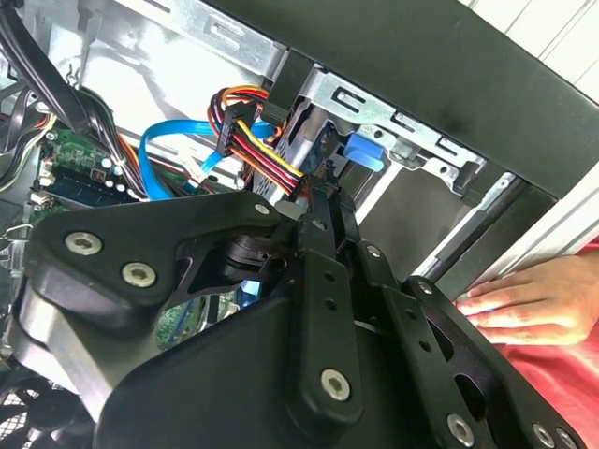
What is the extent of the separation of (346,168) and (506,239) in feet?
0.268

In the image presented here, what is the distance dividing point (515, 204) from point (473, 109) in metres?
0.053

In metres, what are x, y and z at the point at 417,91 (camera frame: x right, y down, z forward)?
(0.042, -0.045, 0.128)

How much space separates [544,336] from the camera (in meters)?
0.391

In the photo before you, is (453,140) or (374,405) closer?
(374,405)

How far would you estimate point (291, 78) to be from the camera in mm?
127

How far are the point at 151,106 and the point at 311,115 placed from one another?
0.175 m

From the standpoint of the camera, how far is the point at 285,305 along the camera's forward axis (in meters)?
0.088

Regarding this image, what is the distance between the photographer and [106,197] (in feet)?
0.998

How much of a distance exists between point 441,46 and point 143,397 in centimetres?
12.7

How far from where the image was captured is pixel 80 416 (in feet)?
1.107

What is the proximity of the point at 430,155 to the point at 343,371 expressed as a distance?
0.390ft

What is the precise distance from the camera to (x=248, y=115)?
6.21 inches

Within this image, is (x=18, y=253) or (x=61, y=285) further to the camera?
(x=18, y=253)

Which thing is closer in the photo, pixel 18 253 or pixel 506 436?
pixel 506 436

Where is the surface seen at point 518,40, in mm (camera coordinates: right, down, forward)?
(175, -144, 290)

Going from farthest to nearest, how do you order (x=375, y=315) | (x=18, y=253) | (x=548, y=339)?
(x=548, y=339)
(x=18, y=253)
(x=375, y=315)

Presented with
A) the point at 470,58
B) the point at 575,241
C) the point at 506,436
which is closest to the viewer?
the point at 506,436

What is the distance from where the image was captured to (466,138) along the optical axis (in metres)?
0.141

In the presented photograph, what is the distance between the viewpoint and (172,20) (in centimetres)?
11.4

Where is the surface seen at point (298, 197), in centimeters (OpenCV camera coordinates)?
(0.0, -1.0, 15.1)

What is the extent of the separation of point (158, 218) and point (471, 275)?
0.504 ft

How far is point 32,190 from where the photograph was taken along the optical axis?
12.58 inches
